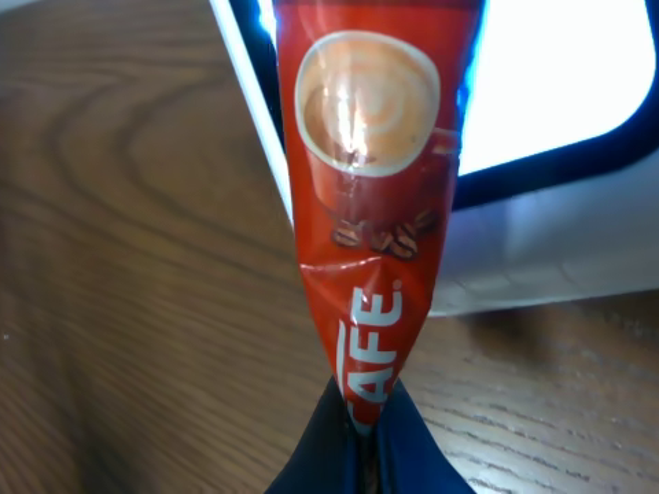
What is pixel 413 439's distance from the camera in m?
0.065

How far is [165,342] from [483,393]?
16.2 centimetres

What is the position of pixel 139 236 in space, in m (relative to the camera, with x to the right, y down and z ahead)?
(-0.102, -0.006, 0.246)

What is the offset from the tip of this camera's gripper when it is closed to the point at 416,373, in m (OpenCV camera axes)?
(0.025, 0.009, 0.057)

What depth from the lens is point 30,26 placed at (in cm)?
32.3

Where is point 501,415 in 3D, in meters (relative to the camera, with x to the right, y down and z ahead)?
(0.054, 0.052, 0.136)

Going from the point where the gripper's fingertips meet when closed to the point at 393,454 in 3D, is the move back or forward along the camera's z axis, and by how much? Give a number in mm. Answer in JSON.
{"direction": "back", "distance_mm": 35}

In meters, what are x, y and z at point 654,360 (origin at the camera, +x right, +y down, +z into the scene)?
(0.087, 0.030, 0.113)

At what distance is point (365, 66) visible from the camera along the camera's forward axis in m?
0.055

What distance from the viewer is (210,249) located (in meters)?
0.214

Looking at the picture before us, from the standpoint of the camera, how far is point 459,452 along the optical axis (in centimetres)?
14.3

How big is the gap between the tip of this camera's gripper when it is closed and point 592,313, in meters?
0.076

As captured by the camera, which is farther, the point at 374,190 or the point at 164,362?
the point at 164,362

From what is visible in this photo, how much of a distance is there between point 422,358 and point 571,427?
4.9 centimetres

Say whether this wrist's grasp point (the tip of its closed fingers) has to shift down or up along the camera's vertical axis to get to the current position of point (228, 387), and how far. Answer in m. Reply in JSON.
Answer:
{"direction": "down", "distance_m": 0.030}

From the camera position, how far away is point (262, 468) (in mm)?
193

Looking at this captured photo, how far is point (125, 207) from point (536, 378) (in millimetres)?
223

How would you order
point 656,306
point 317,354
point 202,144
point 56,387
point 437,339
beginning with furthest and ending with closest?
point 56,387 → point 202,144 → point 317,354 → point 437,339 → point 656,306

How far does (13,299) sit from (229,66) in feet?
0.837

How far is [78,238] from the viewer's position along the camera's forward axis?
0.925ft

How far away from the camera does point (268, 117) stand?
107mm

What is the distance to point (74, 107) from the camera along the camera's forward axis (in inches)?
11.31

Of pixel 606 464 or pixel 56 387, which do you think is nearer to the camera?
pixel 606 464

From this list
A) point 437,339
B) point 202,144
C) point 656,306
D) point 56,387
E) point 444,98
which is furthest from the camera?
point 56,387

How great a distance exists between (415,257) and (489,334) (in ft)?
0.286

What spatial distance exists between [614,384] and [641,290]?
28mm

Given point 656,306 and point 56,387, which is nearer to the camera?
point 656,306
